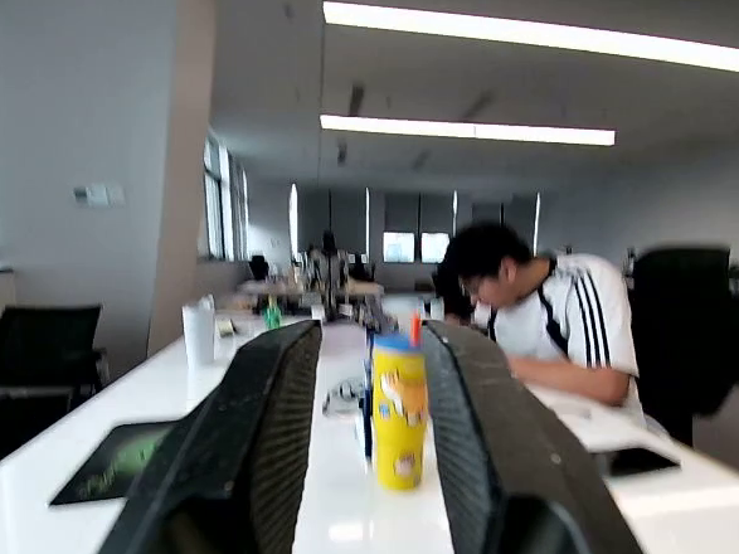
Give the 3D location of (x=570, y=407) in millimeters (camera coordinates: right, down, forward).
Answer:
(436, 283, 813)

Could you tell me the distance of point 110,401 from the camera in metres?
0.794

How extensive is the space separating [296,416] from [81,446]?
741 millimetres

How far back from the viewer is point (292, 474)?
0.067 m

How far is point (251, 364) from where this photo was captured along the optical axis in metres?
0.070

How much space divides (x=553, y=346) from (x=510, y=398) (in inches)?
42.14

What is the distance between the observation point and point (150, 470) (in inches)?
2.07

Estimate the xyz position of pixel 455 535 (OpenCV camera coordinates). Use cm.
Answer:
(1.5, 4.5, 6.3)

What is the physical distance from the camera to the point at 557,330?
0.998 meters

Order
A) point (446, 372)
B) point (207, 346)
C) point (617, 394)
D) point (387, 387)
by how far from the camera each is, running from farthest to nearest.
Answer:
point (207, 346)
point (617, 394)
point (387, 387)
point (446, 372)

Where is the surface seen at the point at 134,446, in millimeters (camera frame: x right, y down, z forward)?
(-386, 277, 602)

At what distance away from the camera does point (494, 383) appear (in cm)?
6.4

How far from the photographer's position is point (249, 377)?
0.218ft

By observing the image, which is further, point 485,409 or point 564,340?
point 564,340

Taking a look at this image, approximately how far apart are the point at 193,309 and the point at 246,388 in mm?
1087

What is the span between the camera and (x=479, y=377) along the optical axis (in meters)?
0.065

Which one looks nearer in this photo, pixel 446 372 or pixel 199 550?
pixel 199 550

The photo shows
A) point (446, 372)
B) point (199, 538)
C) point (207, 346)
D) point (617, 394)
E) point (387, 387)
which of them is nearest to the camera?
point (199, 538)

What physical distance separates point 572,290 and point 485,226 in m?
0.279

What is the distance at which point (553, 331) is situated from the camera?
1009 millimetres

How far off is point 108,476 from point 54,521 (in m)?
0.097

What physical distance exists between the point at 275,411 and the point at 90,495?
1.983 feet

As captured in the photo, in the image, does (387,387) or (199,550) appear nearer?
(199,550)
